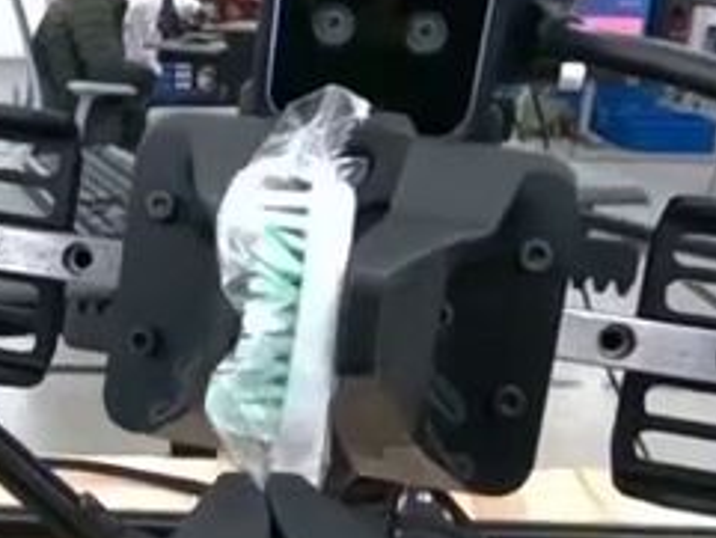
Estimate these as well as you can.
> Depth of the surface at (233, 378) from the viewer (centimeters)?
Approximately 11.5 cm.
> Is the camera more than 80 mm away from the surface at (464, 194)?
Yes
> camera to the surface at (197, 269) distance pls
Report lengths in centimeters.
It's roughly 17.3 cm from the lens.
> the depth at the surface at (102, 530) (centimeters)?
Looks like 54.1 cm.
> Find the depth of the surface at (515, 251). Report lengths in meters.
It's about 0.176 m away.
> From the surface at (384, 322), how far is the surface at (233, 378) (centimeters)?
It's about 2.0 cm.
